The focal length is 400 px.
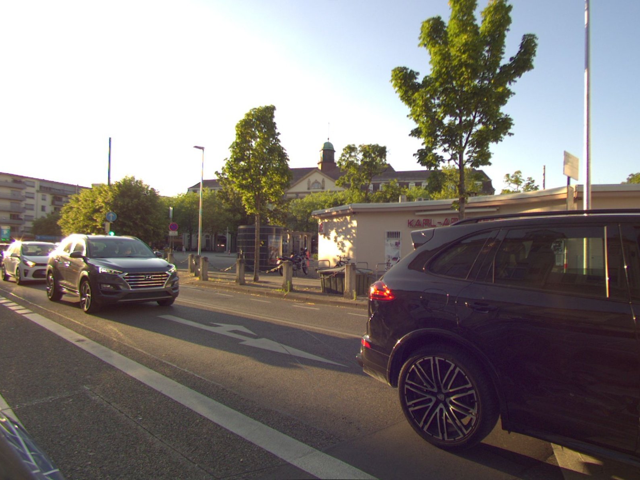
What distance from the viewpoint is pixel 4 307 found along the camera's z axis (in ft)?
31.3

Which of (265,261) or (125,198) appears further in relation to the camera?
(125,198)

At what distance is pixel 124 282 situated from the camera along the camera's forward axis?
28.1 ft

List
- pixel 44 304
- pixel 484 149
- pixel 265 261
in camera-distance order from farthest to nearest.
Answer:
pixel 265 261 → pixel 484 149 → pixel 44 304

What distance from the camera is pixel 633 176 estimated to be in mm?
70105

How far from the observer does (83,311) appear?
8.55 metres

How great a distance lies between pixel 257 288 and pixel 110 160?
2808 cm

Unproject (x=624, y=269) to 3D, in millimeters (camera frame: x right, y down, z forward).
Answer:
(1924, 181, 2450)

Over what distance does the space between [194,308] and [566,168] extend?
9.04 metres

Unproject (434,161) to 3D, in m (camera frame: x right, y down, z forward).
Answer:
(3.01, -2.00, 10.36)

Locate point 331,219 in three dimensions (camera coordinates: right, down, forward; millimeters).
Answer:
(804, -1329, 26258)

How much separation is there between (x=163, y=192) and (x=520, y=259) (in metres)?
37.5

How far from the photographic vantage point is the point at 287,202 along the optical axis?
1162 inches

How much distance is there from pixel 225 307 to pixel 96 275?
304 centimetres

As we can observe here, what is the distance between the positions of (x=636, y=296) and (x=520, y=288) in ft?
2.07

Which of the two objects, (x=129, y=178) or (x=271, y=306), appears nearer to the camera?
(x=271, y=306)

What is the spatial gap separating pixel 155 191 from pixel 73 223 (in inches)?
458

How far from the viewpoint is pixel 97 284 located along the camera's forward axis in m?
8.32

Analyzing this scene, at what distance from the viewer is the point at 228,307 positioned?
10.4m

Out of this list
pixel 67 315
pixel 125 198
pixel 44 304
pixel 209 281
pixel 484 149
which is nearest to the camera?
pixel 67 315

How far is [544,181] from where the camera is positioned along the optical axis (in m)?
41.3

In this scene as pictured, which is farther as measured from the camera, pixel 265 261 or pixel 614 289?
pixel 265 261

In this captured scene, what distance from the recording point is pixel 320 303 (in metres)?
12.0
